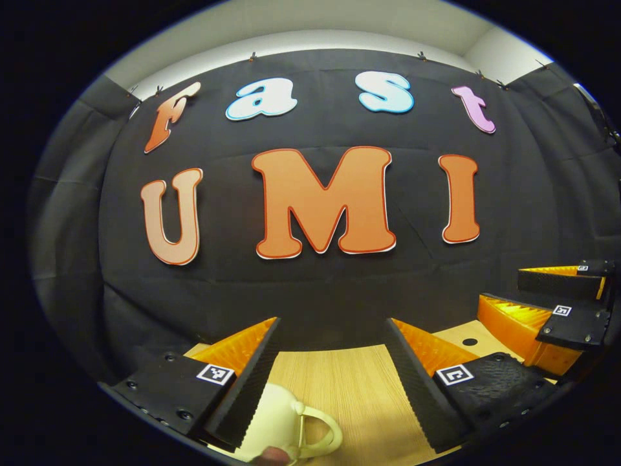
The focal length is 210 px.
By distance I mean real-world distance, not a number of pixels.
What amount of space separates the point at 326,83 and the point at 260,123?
249 mm

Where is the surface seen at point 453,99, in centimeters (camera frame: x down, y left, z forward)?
(-51.5, -44.9, 42.0)

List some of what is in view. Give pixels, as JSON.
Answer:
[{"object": "cream teapot", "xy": [283, 427]}]

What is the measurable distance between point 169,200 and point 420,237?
733 millimetres

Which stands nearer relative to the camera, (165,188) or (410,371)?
(410,371)

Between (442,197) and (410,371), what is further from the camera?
(442,197)

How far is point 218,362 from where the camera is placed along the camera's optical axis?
0.073m

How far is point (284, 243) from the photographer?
0.501m

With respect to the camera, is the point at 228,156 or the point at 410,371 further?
the point at 228,156

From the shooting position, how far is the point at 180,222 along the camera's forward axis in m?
0.513

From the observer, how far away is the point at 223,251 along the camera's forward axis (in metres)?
0.517

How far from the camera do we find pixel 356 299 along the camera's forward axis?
0.518 metres

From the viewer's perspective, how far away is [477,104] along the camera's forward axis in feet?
1.284

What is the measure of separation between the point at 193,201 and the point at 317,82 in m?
0.532

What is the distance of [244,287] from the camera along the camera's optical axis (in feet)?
1.726

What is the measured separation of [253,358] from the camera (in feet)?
0.268

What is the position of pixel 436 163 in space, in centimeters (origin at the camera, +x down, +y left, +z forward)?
(-22.0, -33.8, 45.8)

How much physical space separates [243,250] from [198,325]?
365 mm
